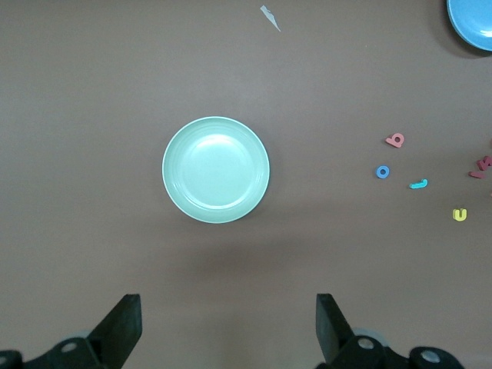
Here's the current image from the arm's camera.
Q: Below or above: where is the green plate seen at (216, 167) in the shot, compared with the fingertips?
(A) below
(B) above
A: B
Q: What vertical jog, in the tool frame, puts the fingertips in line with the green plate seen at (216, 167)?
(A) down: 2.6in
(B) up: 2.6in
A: B
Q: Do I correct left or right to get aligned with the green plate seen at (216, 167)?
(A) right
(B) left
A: B
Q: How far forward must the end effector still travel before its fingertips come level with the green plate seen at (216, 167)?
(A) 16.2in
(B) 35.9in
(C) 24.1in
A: A
